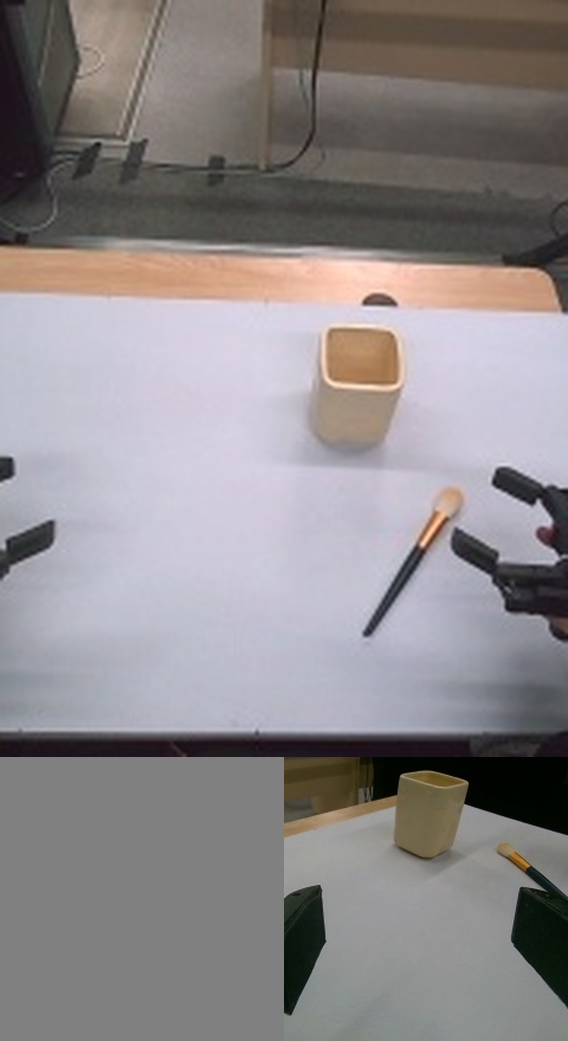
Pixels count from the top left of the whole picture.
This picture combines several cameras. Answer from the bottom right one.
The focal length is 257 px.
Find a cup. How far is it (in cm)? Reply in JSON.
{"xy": [431, 811], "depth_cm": 35.8}
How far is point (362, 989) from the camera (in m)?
0.21
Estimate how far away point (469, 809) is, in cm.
61.6
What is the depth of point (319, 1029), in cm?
18.3
